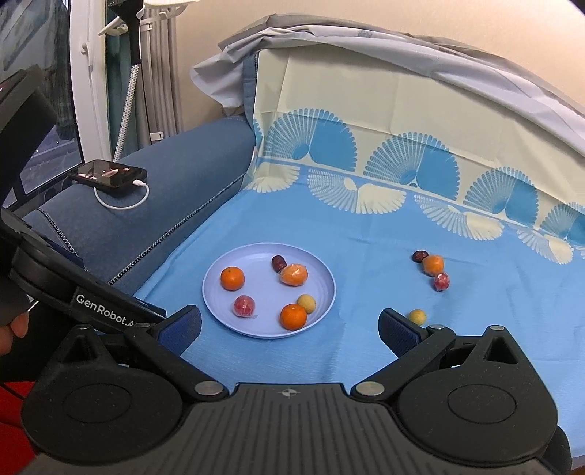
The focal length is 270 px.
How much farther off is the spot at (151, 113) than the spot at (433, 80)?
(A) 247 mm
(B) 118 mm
A
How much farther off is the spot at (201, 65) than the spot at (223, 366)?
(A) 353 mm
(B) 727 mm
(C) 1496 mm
A
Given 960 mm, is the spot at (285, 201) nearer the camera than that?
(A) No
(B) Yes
B
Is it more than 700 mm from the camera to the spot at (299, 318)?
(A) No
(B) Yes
A
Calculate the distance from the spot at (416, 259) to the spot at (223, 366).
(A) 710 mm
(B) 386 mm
B
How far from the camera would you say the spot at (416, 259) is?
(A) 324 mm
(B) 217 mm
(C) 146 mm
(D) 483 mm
D
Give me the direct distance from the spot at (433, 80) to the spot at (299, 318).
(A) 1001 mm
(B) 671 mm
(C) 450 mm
B
